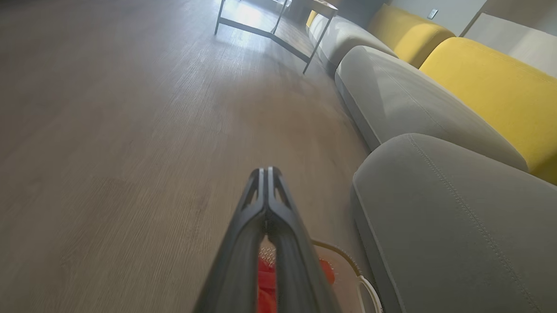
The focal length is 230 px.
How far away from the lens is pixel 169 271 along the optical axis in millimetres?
486

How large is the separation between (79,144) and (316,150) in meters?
0.82

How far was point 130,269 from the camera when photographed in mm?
461

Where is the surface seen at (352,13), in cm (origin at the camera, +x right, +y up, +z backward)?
(81.0, 157.5, -248.2)

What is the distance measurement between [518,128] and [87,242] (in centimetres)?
168.4

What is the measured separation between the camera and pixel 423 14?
218.9 cm

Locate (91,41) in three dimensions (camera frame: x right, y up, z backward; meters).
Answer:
(-0.844, 0.516, -0.970)

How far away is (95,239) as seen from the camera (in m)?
0.47

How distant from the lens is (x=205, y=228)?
1.920ft

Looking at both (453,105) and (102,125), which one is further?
(453,105)

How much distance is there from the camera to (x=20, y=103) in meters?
0.62

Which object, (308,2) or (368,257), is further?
(308,2)

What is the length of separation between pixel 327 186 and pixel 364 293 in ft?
1.44

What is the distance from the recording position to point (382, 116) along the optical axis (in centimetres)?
107.3

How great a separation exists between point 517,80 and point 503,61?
156 millimetres

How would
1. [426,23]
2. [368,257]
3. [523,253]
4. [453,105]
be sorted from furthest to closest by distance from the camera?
[426,23]
[453,105]
[368,257]
[523,253]

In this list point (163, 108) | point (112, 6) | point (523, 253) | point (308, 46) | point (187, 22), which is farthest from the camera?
point (308, 46)

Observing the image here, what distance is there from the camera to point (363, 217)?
68.2cm

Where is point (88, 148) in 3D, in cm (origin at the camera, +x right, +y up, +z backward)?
(-52.2, 2.0, -61.3)

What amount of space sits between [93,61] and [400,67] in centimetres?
145.9

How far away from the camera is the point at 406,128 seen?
93.4cm

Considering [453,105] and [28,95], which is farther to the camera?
[453,105]

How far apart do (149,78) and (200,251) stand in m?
0.77
